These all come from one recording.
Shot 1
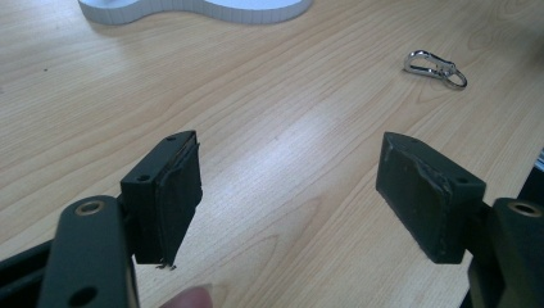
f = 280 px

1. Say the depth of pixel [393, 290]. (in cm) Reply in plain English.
16.1 cm.
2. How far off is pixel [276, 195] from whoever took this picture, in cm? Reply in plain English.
The camera is 18.4 cm from pixel [276, 195].
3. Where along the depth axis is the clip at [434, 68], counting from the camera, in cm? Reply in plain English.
28.2 cm from the camera.
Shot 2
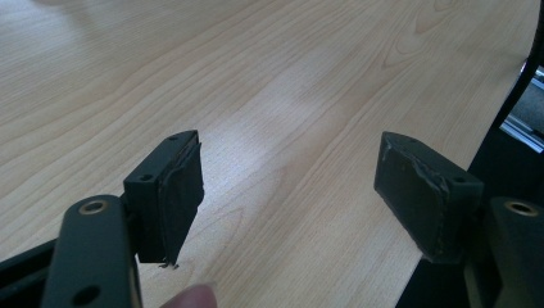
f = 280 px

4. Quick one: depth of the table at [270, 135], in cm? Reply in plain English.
Depth: 19.6 cm.
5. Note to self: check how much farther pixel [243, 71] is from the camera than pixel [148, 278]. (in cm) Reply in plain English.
My estimate is 7.6 cm.
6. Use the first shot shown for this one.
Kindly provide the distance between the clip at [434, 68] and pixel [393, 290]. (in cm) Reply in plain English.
The distance is about 22.7 cm.
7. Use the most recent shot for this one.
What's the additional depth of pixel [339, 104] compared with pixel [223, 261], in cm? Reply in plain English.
by 6.5 cm
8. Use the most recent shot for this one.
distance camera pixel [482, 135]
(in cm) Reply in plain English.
Looks like 22.7 cm.
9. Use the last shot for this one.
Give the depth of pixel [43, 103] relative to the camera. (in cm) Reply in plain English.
Its depth is about 18.0 cm.
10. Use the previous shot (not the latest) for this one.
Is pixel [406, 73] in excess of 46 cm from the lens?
No.
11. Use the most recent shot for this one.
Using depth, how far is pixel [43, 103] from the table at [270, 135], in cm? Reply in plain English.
approx 15.0 cm
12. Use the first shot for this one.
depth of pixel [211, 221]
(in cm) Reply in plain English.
The camera is 17.0 cm from pixel [211, 221].
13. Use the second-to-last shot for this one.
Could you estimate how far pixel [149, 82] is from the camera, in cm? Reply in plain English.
That's 22.2 cm.
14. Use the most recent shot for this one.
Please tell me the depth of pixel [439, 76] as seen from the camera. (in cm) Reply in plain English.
25.3 cm or so.
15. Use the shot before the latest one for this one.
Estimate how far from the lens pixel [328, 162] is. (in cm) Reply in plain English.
About 20.3 cm.
